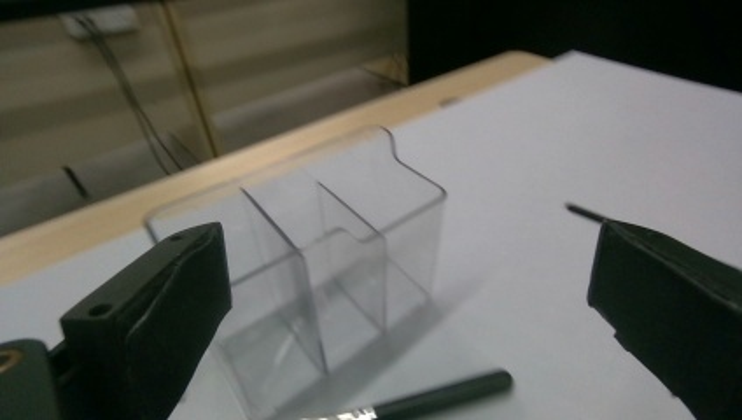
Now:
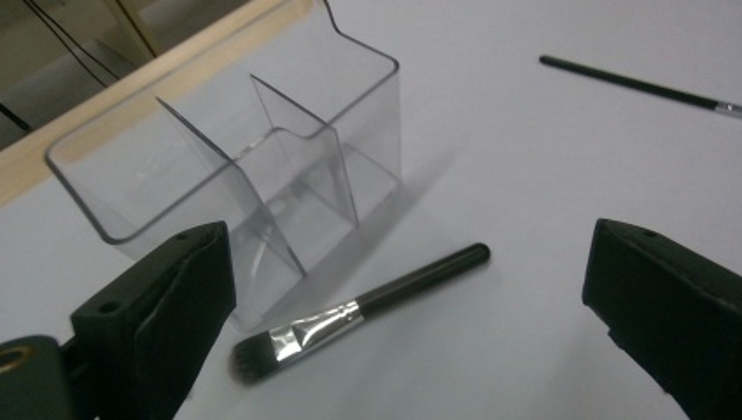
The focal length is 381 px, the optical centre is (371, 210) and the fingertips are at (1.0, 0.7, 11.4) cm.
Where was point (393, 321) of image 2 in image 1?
out of view
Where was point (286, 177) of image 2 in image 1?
[321, 276]
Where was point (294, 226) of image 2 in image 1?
[324, 323]
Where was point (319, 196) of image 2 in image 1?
[351, 298]
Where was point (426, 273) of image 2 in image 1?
[448, 394]
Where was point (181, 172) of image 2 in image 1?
[238, 254]
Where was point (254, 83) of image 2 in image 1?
[319, 188]
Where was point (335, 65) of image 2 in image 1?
[389, 185]
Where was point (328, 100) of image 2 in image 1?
[379, 213]
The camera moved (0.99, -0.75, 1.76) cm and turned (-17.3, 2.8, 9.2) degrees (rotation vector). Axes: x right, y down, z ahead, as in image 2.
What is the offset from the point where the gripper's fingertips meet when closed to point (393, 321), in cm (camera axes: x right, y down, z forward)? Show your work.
Same point in image 1: out of view, so can't triangulate
Depth by eye ≈ 19.2 cm
Right of the camera = (x − centre x) × depth ÷ focal length = (393 − 371) × 19.2 ÷ 381 = 1.1 cm
Down from the camera = (y − centre y) × depth ÷ focal length = (321 − 210) × 19.2 ÷ 381 = 5.6 cm
Offset = (right, down, depth) − fingertips = (1.1, 5.6, 19.2) − (1.0, 0.7, 11.4) = (0.1, 4.9, 7.8) cm
Is that point where the fingertips would close? no
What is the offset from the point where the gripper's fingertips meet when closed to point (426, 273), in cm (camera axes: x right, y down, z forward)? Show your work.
Same point in image 1: (448, 394)
Lens distortion: small
Corrected for the turn = (448, 394) rotated by (17.3, -2.8, -9.2) degrees = (440, 255)
Disparity in y = 255 − 273 = -18 px
Pixels from centre = 255 − 210 = 45 px
Depth = (focal length × move down − pixels from centre × move ahead) ÷ disparity = (381 × (-0.75) − 45 × 1.76) ÷ (-18) = (-285.75 − 79.2) ÷ (-18) = -364.95 ÷ (-18) = 20.3 cm
Right of the camera = (x − centre x) × depth ÷ focal length = (426 − 371) × 20.3 ÷ 381 = 2.9 cm
Down from the camera = (y − centre y) × depth ÷ focal length = (273 − 210) × 20.3 ÷ 381 = 3.4 cm
Offset = (right, down, depth) − fingertips = (2.9, 3.4, 20.3) − (1.0, 0.7, 11.4) = (1.9, 2.7, 8.9) cm
Is that point where the fingertips would close? no
